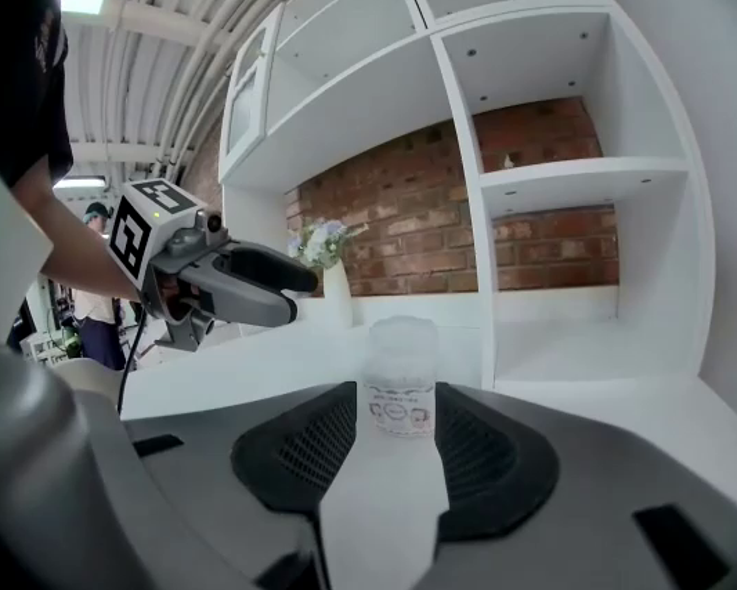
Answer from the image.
Next, the distance between the point at (466, 296) and the frosted lid at (401, 335).
Answer: Around 30.7 cm.
How far into the scene is the frosted lid at (401, 335), counting from the camera?
Answer: Around 20.1 cm.
Distance from camera to the container at (401, 394): does it exceed 7.7 cm?
Answer: Yes.
Could you estimate how far the point at (343, 303) is from the camera?
Answer: Around 59.7 cm.
distance camera the point at (356, 343)
Answer: Around 48.6 cm.
If I'm looking through this camera, how far away is the point at (322, 213)?
Answer: Around 75.9 cm.
So which is further, the point at (516, 330) or the point at (327, 358)?
Answer: The point at (327, 358).
For the point at (463, 100) and the point at (466, 296), whose distance to the camera is larger?
Answer: The point at (466, 296).
